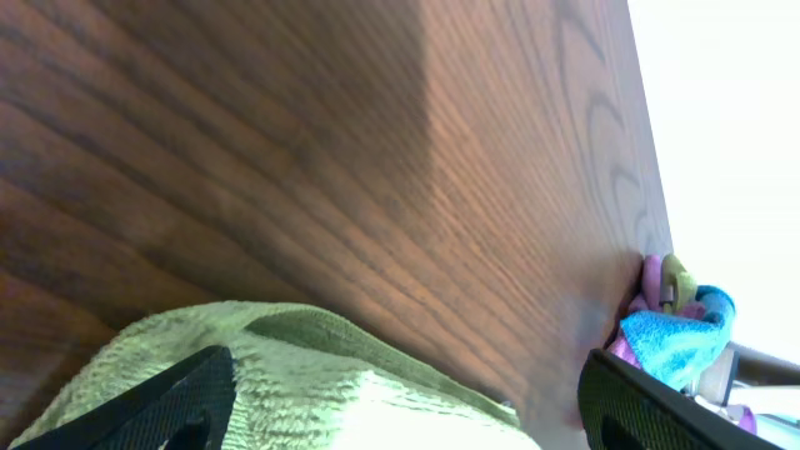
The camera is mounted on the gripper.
Please say whether the cloth at (320, 360) lies to the right of the robot's hand. Reply YES or NO.
=> NO
How far must I push the gripper forward so the fingertips line up with the cloth at (320, 360)?
=> About 0.028 meters along the axis.
